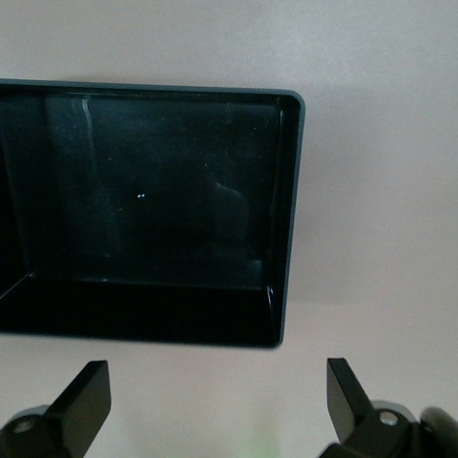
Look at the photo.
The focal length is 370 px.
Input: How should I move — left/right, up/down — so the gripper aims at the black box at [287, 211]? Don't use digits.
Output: Fifty-three millimetres right, then fifty-seven millimetres up
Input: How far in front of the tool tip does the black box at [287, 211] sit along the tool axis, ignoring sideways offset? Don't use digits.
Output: One hundred eighty millimetres
